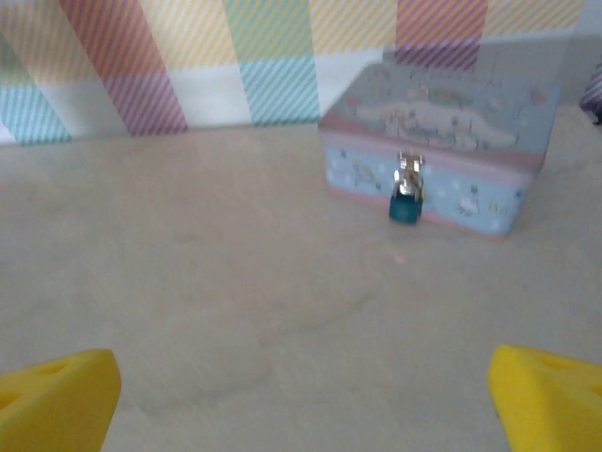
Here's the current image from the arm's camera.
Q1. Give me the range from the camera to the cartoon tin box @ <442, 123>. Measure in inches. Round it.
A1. It's about 12 inches away.

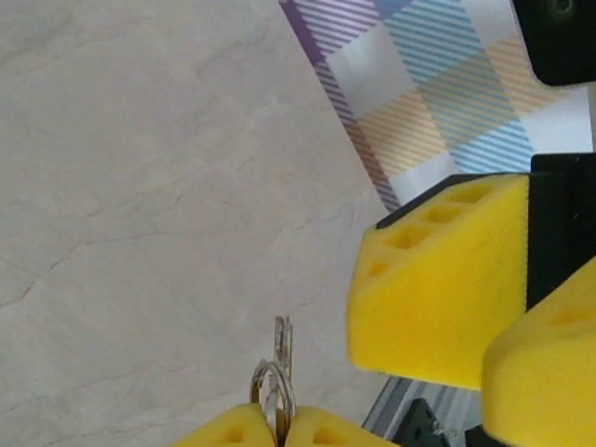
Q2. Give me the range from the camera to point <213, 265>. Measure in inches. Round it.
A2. It's about 16 inches away.

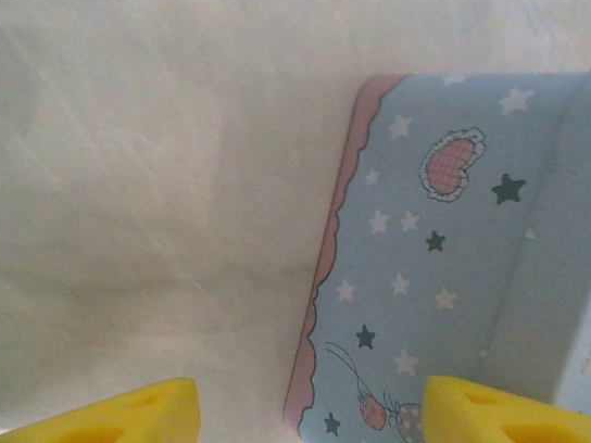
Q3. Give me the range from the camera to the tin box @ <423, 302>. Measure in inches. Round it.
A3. It's about 4 inches away.

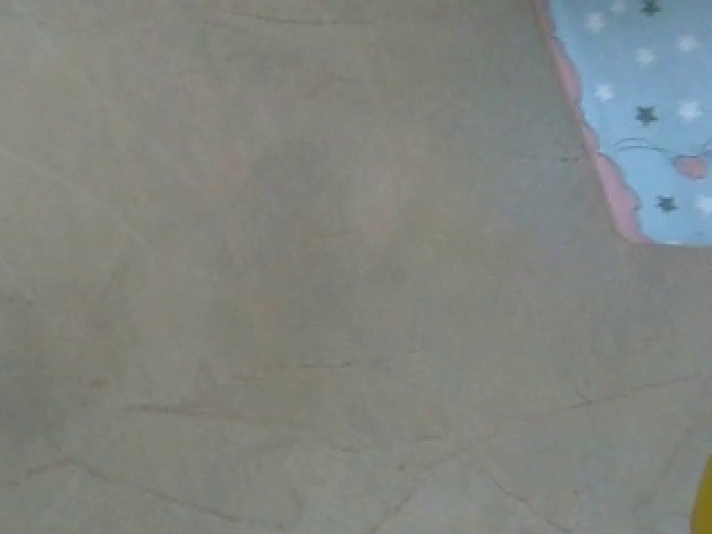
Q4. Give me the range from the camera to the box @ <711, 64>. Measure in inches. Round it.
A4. It's about 8 inches away.

